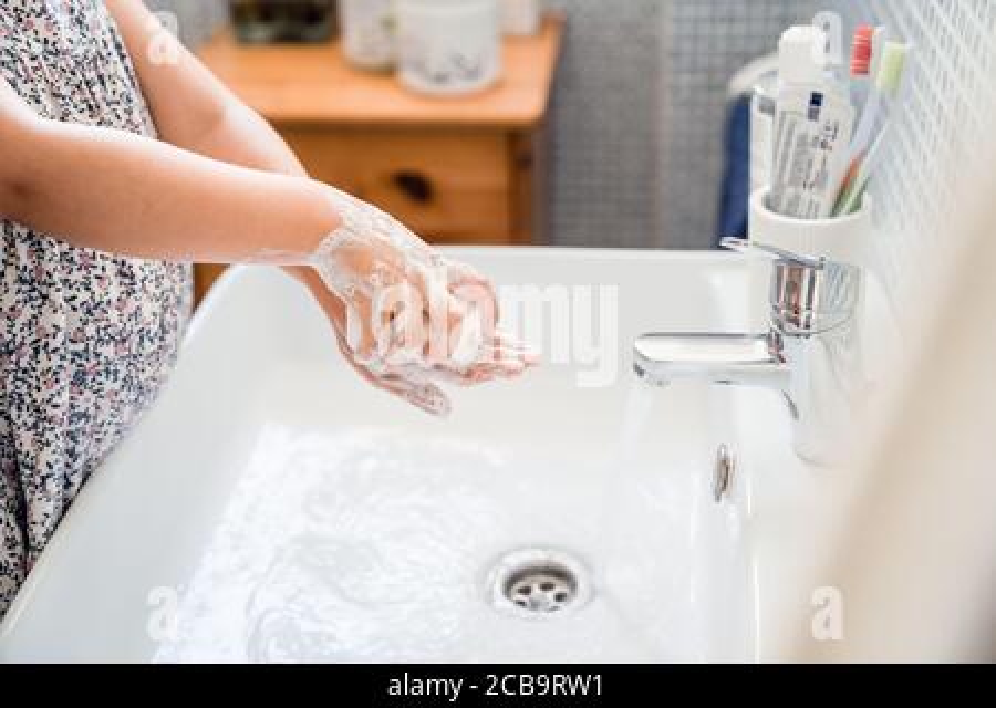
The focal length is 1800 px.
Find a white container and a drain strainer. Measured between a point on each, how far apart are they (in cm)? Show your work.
White container: at (806, 240), depth: about 113.4 cm
Drain strainer: at (538, 582), depth: about 121.6 cm
Offset in the image plane: about 28.2 cm
Depth offset = 121.6 - 113.4 = 8.2 cm
Distance = sqrt(offset in the image plane^2 + depth offset^2) = sqrt(28.2^2 + 8.2^2) = 29.4 cm
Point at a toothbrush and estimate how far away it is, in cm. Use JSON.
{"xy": [870, 116], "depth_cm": 112.2}
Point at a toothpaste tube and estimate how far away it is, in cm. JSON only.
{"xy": [808, 129], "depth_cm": 113.3}
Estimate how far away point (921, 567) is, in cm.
72.6
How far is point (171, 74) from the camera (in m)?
1.178
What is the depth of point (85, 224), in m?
0.976
